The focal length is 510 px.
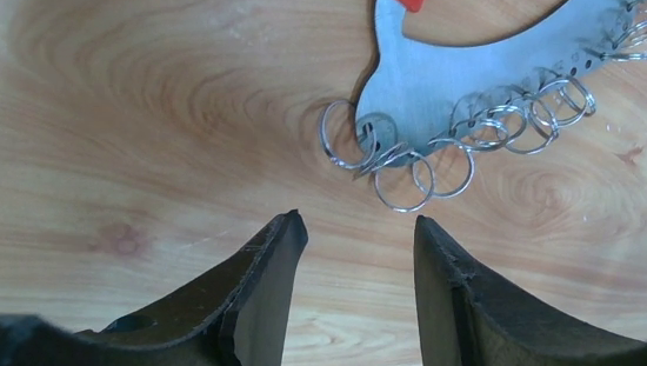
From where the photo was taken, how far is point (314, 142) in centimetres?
17.1

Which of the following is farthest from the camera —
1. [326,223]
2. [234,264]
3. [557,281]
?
[557,281]

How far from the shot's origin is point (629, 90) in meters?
0.246

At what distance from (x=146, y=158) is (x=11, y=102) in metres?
0.035

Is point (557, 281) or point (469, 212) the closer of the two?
point (469, 212)

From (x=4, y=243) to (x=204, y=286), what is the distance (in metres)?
0.078

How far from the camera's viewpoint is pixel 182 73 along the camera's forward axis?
14.2 centimetres

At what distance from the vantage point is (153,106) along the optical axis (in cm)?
14.2

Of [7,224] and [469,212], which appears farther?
[469,212]

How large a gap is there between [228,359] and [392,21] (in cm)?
12.3

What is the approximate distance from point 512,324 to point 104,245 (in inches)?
4.73

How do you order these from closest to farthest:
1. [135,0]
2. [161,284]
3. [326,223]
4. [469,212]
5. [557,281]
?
[135,0], [161,284], [326,223], [469,212], [557,281]

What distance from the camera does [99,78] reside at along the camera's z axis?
13.3 cm

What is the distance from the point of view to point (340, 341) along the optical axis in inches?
8.58

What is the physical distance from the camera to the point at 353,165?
0.179 meters

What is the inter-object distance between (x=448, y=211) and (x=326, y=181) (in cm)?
6.6

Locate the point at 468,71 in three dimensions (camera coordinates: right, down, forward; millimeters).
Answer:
(55, -42, 187)

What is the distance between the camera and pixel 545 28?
0.197m

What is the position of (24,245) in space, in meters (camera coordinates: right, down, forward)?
(-0.080, 0.017, 0.142)

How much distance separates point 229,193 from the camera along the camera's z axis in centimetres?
16.4

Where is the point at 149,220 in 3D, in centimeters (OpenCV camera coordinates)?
(-5.1, 1.1, 15.6)

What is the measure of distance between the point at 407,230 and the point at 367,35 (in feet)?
0.277

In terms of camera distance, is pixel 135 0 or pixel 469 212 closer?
pixel 135 0
